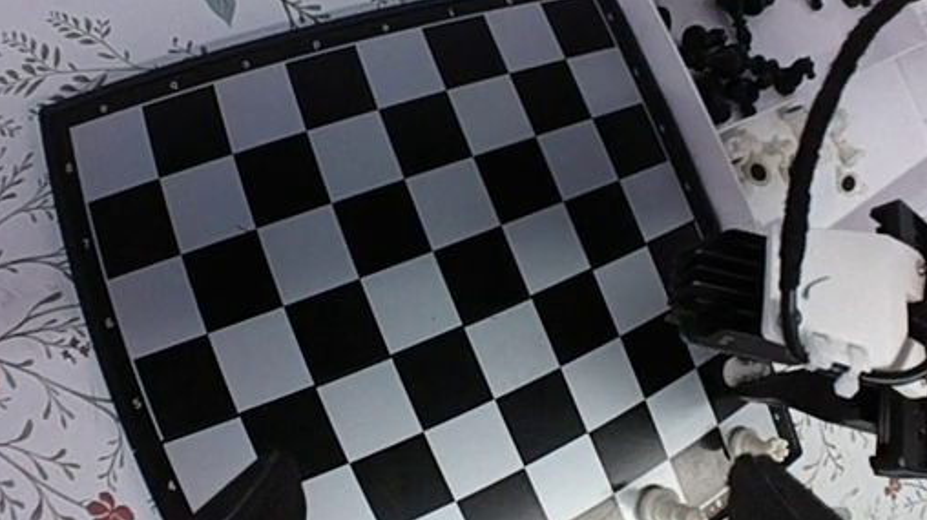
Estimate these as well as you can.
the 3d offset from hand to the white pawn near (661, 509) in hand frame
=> right: 6.3 cm, down: 14.4 cm, forward: 9.1 cm
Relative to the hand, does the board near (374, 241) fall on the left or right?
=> left
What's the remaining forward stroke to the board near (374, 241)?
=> 14.3 cm
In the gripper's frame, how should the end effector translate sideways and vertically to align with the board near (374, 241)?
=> left: 5.5 cm, down: 3.8 cm
